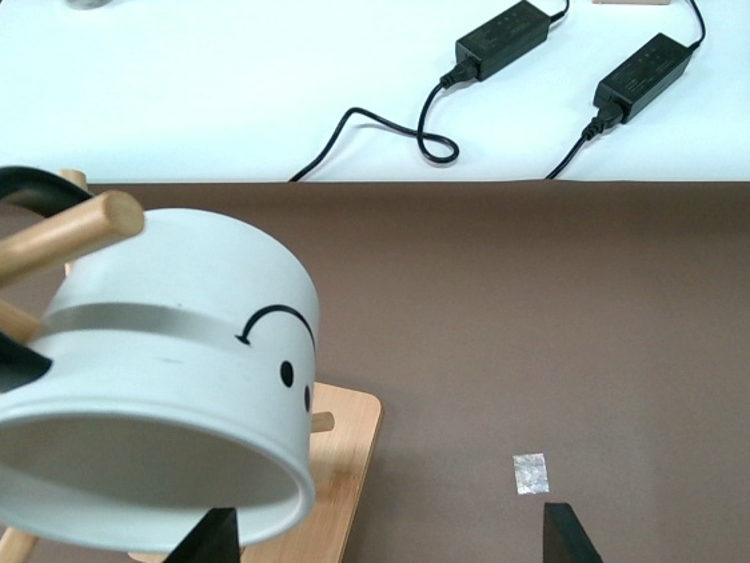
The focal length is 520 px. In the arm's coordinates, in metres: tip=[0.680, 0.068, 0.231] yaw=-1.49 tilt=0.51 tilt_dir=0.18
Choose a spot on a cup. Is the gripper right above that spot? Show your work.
Cup: at (170, 383)
Going straight down, the gripper lands at: (434, 533)
Offset right in the image ~ -0.049 m
Offset up in the image ~ 0.028 m
Image right, in the arm's axes = (cos(yaw), sin(yaw)) = (cos(-1.49), sin(-1.49)) = (0.081, -0.997)
Image up, in the arm's axes = (-sin(yaw), cos(yaw)) = (0.997, 0.081)
Move = offset right * image right + offset up * image up = -0.049 * (0.081, -0.997) + 0.028 * (0.997, 0.081) = (0.024, 0.051) m
New position = tip + move = (0.680, 0.068) + (0.024, 0.051) = (0.704, 0.119) m
Distance to move = sqrt(0.024**2 + 0.051**2) = 0.056 m
Lined up (within 0.02 m)? 0.056 >= 0.02, so no
